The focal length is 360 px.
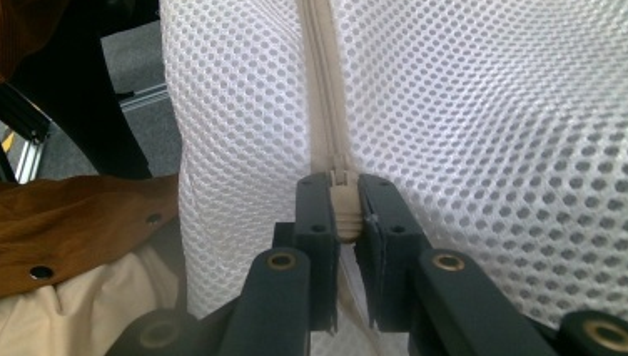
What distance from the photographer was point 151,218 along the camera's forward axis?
1.108 feet

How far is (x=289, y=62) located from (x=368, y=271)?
75mm

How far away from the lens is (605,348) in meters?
0.05

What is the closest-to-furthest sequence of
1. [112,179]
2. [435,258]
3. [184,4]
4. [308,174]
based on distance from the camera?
1. [435,258]
2. [308,174]
3. [184,4]
4. [112,179]

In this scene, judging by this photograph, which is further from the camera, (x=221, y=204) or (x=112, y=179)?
(x=112, y=179)

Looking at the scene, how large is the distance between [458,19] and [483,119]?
57 millimetres

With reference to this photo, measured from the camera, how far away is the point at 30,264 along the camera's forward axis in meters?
0.26

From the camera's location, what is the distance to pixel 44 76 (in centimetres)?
33.8

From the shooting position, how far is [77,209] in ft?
1.08

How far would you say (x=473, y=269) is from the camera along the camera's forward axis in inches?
2.55

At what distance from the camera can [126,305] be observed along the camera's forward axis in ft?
0.93

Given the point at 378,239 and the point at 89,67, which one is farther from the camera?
the point at 89,67

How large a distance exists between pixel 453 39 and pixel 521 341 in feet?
0.39

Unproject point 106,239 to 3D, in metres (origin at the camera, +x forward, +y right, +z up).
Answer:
(0.313, -0.181, -0.054)

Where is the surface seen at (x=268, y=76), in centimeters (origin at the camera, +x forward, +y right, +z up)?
(11.9, -1.5, 3.3)

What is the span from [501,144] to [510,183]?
1.3 centimetres

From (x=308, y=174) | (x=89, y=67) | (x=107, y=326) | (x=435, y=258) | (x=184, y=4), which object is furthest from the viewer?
(x=89, y=67)

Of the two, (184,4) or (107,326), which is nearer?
(184,4)

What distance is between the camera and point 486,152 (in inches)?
4.01

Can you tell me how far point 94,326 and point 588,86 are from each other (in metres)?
0.32

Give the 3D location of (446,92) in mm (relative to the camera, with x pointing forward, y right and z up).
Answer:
(126, 46, 29)

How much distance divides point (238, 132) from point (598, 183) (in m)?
0.10

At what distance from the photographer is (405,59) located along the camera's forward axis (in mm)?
133
